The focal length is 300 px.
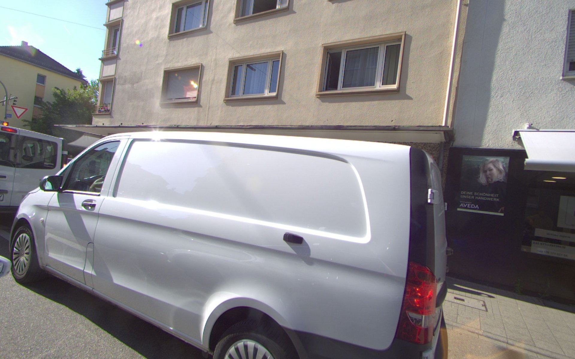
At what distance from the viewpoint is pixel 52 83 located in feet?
128

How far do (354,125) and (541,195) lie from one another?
10437 mm

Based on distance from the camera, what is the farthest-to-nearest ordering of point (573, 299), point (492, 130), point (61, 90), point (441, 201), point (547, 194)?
point (61, 90), point (547, 194), point (492, 130), point (573, 299), point (441, 201)

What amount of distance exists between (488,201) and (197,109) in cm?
972

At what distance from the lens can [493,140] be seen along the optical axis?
6.35m

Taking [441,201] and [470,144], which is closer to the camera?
[441,201]

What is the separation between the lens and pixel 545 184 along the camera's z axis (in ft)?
41.7

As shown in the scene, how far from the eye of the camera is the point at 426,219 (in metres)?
1.47

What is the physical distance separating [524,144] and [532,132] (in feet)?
1.13

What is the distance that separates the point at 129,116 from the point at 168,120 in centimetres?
288

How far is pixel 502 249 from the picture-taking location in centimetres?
609

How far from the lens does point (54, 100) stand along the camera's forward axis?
39374 millimetres

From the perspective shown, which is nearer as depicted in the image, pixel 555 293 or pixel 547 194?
pixel 555 293

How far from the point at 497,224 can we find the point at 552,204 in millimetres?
9498

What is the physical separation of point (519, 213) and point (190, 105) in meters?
10.7

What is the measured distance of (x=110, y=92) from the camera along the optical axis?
15031mm

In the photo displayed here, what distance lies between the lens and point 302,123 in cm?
880

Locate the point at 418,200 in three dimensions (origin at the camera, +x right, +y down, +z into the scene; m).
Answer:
(0.66, 0.06, 1.50)

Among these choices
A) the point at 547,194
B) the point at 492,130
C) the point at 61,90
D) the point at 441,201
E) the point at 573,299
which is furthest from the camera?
the point at 61,90

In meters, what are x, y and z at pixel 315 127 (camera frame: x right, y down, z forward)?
(0.78, -1.69, 8.57)

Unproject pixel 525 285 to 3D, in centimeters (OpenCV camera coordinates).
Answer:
(471, 188, 587)

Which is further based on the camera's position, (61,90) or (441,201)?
(61,90)

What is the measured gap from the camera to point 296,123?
29.3 feet
